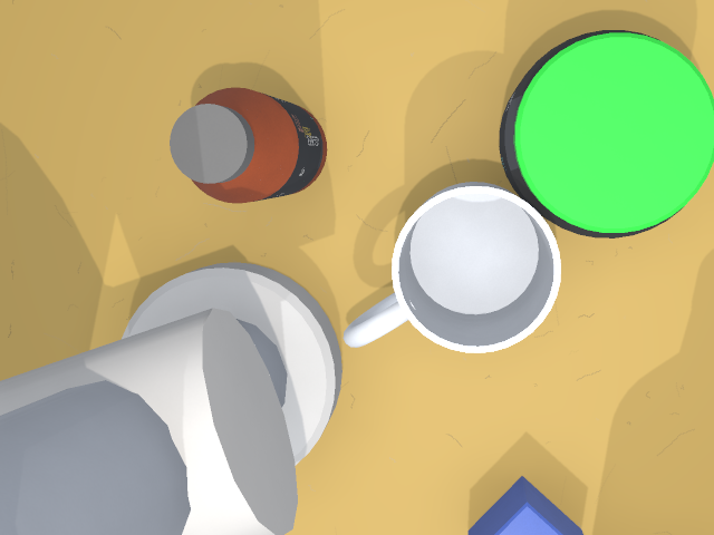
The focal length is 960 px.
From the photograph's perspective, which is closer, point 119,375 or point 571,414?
point 119,375

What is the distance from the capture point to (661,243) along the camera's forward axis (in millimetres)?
490

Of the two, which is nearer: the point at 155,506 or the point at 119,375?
the point at 155,506

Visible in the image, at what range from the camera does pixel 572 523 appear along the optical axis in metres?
0.506

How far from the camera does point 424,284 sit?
50.2cm

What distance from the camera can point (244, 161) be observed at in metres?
0.365

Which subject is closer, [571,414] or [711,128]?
[711,128]

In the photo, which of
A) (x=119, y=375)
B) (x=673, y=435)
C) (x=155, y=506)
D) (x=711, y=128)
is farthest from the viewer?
(x=673, y=435)

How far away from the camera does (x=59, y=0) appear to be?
51.2 cm

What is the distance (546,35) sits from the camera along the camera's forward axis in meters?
0.486

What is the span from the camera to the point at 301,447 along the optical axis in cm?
48.7

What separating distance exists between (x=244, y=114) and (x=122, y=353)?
4.24 inches

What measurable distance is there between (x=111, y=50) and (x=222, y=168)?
0.185m

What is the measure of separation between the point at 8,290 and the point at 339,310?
185 millimetres

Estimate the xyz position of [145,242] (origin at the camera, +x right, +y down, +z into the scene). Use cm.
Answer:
(-11.5, -1.4, 52.1)

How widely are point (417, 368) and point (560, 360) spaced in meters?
0.075

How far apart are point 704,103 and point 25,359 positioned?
0.376m

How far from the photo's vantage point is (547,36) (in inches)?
19.12

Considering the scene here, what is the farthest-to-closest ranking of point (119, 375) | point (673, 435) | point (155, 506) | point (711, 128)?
1. point (673, 435)
2. point (711, 128)
3. point (119, 375)
4. point (155, 506)

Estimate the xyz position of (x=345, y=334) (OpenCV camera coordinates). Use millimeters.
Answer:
(-5, 32, 449)

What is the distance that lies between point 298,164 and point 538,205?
10.6 cm

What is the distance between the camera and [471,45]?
1.608 ft

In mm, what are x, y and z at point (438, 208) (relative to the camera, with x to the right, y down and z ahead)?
(42, -30, 497)
